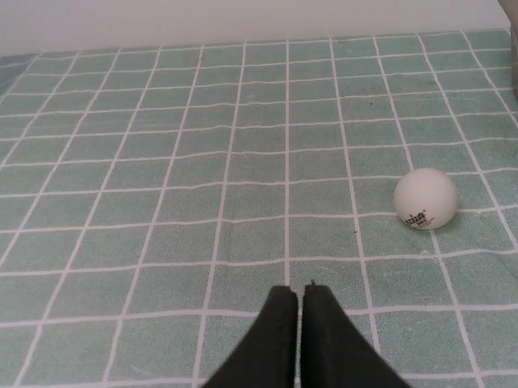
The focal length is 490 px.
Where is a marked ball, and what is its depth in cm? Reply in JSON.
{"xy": [425, 198], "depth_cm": 30.1}
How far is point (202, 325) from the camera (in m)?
0.27
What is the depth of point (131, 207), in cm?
35.0
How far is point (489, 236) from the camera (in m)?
0.31
